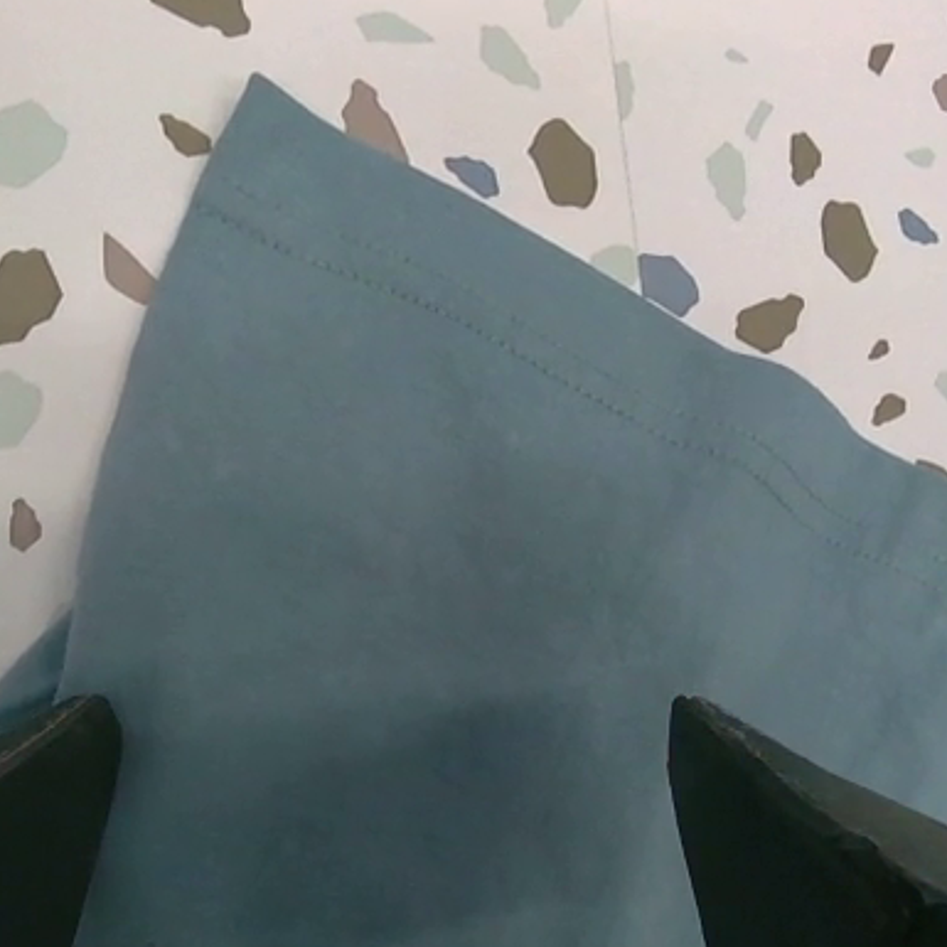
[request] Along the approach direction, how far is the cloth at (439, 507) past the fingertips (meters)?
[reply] About 0.048 m.
